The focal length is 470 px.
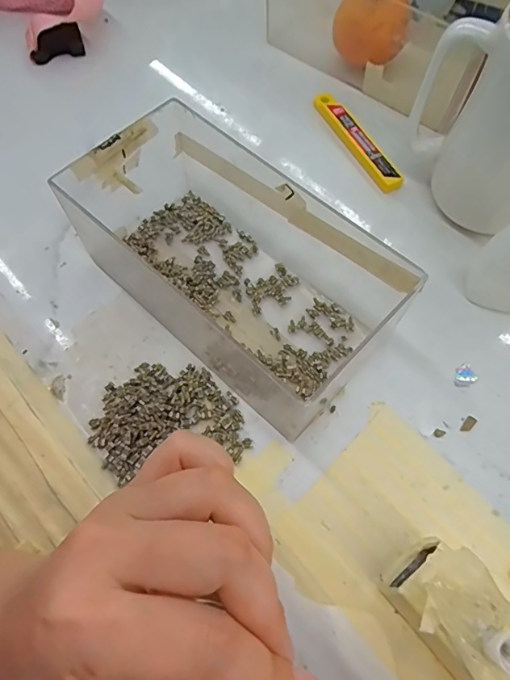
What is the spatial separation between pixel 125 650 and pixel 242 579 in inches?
1.41

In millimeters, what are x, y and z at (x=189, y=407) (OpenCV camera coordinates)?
(-36, 37, 260)

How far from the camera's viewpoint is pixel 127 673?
4.95 inches

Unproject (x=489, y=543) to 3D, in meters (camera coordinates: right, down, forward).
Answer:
(0.116, 0.100, 0.234)

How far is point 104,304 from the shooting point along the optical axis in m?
0.295

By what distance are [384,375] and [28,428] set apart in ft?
0.649

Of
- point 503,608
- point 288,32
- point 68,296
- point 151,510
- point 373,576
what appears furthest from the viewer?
point 288,32

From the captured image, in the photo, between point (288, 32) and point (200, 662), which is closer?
point (200, 662)

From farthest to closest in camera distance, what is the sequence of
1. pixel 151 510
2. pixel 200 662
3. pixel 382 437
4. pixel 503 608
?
pixel 382 437
pixel 503 608
pixel 151 510
pixel 200 662

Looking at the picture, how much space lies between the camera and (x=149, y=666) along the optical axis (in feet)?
0.414

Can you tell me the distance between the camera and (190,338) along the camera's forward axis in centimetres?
27.9

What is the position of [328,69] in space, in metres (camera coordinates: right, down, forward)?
(0.063, -0.235, 0.412)

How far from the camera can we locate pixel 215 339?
0.911 ft

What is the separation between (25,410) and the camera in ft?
0.845

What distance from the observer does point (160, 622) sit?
5.15 inches

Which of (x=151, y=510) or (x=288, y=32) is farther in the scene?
(x=288, y=32)

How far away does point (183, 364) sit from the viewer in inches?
10.86

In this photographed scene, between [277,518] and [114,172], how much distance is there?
21.0 cm

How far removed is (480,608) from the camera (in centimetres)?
19.4

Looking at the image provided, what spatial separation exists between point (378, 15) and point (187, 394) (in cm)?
30.6

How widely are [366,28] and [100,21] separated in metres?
0.232

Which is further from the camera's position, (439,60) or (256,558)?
(439,60)
